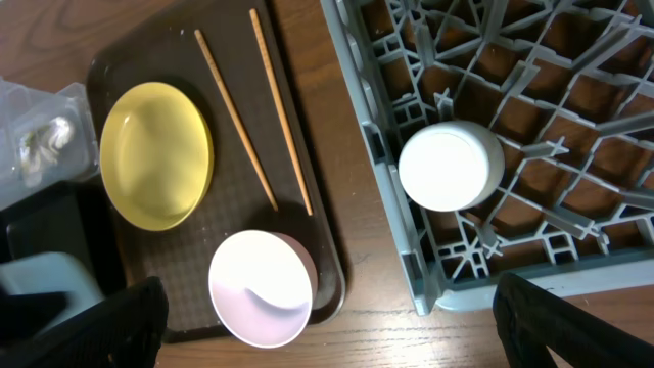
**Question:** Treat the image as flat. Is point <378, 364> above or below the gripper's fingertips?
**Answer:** Below.

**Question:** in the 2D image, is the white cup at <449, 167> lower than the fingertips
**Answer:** No.

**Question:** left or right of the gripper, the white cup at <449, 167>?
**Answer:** Right.

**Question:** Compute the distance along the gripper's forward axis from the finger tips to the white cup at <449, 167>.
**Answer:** ~0.124 m.

